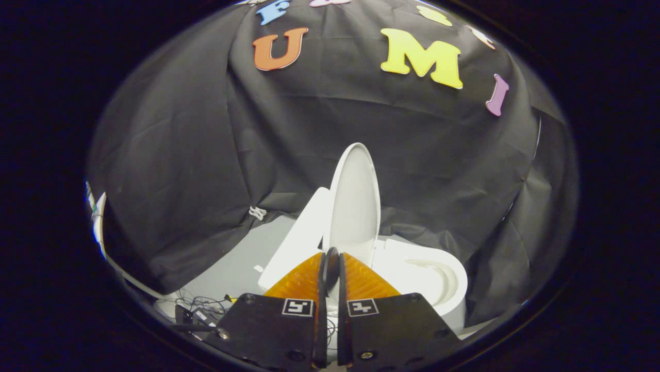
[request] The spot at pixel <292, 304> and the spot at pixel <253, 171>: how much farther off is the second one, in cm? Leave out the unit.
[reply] 96.0
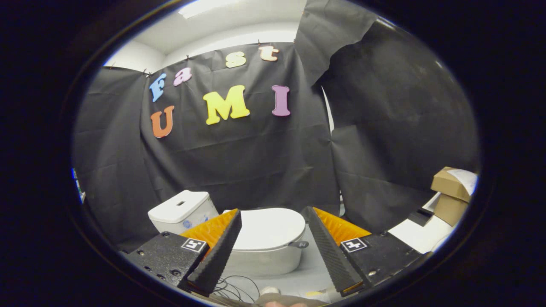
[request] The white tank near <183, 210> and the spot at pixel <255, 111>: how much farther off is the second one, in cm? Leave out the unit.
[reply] 66.1
